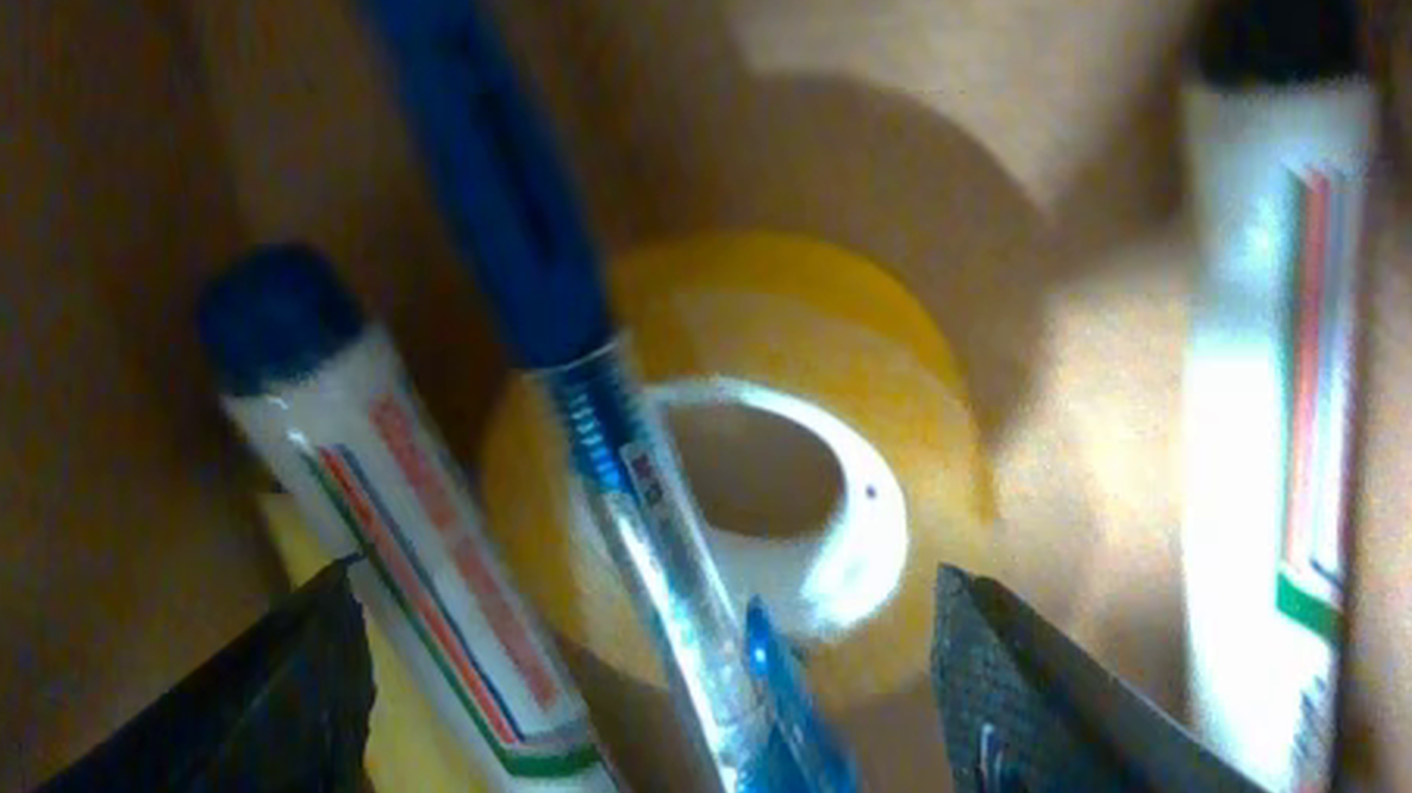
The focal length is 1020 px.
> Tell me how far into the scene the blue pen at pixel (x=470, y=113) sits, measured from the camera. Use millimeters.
98 mm
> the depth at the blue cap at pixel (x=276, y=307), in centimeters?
9.1 cm
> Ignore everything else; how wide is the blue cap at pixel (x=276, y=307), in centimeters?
1.3 cm
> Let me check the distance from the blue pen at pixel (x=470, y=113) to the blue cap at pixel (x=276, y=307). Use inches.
1.0 in
